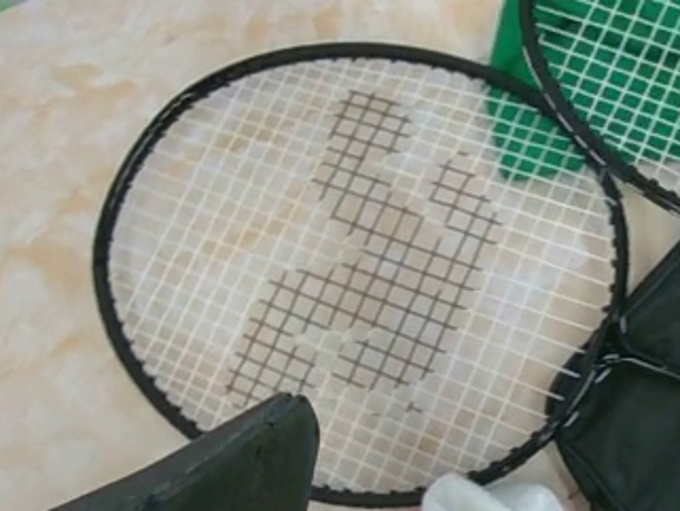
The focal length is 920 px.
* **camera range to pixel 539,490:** 34.7 cm
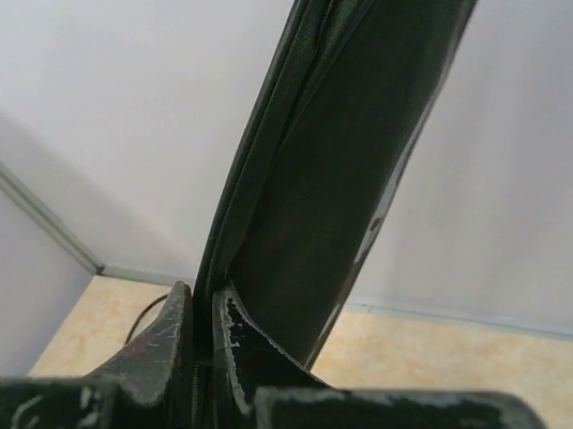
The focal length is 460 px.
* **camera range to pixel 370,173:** 15.5 cm
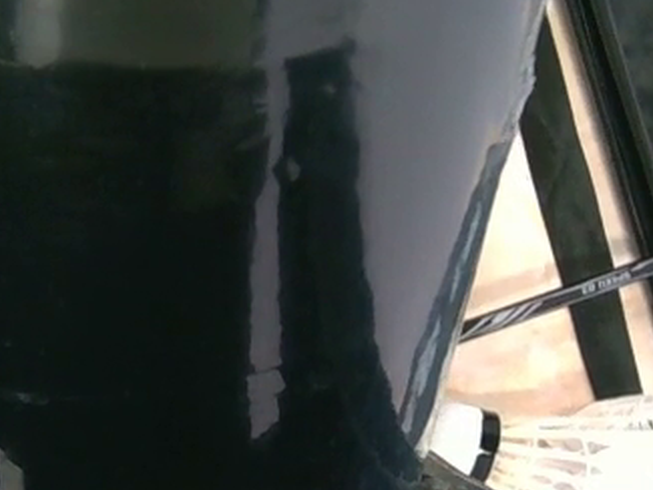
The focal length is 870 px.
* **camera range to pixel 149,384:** 6.2 cm
